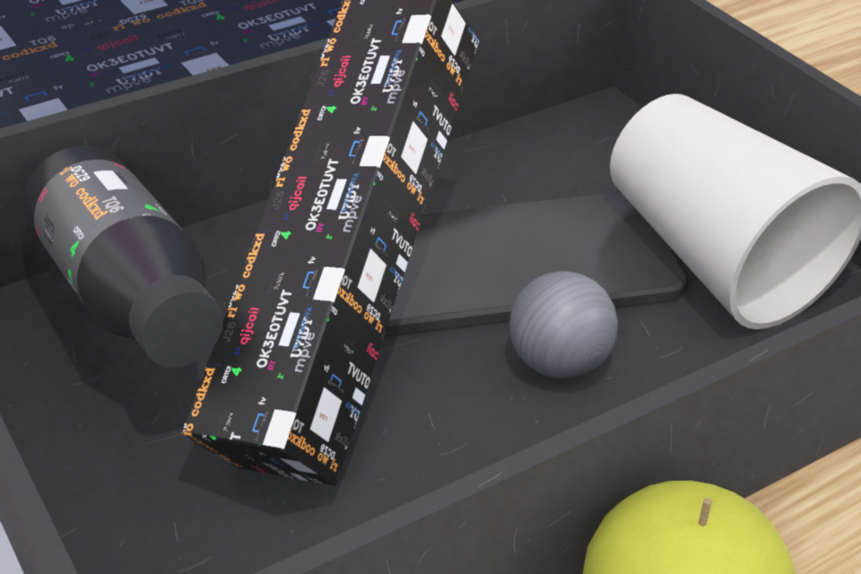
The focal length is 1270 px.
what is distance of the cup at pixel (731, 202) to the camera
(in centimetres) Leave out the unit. 50.5
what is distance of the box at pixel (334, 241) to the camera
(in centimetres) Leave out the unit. 45.4
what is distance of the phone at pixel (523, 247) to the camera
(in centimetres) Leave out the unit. 56.6
